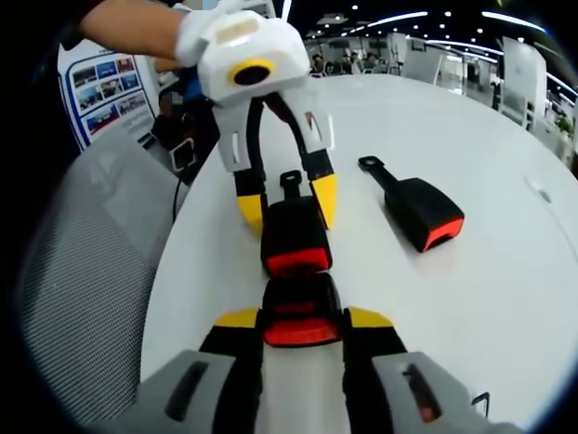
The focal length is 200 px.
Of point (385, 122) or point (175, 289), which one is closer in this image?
point (175, 289)

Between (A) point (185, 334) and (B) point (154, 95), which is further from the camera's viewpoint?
(B) point (154, 95)

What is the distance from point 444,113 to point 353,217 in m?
0.496

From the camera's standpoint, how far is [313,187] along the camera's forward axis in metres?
0.160

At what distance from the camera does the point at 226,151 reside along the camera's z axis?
15.6 cm

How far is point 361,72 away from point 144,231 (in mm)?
6230

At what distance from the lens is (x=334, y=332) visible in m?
0.099

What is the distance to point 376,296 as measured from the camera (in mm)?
121

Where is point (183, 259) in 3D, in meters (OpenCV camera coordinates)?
(-0.119, 0.047, 0.195)

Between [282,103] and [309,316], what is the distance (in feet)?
0.514

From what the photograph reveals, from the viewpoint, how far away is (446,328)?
0.085m

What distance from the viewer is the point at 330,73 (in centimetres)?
456.7

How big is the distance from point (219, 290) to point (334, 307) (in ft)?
0.332

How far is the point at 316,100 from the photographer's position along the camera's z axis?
0.455 feet

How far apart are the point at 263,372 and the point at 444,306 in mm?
136

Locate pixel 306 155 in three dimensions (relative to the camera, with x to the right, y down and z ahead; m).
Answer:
(0.014, -0.050, 0.154)

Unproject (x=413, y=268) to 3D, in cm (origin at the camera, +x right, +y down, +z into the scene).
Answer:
(9.6, 3.9, 12.7)

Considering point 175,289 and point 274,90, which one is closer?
point 274,90

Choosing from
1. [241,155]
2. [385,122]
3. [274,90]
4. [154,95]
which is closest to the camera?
[274,90]

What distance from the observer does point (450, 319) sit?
8.8cm

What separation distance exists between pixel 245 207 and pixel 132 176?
0.725ft

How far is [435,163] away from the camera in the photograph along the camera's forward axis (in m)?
0.211

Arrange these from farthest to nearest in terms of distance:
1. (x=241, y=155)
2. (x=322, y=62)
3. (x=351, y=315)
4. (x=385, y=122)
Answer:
1. (x=322, y=62)
2. (x=385, y=122)
3. (x=241, y=155)
4. (x=351, y=315)
